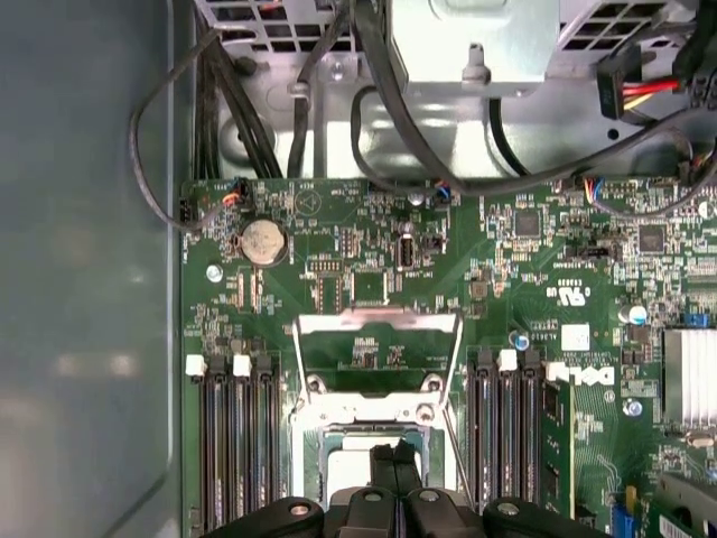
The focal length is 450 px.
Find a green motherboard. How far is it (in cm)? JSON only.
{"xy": [558, 318], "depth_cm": 20.6}
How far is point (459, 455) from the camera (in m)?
0.204
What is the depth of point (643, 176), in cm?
20.7
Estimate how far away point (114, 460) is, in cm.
15.7
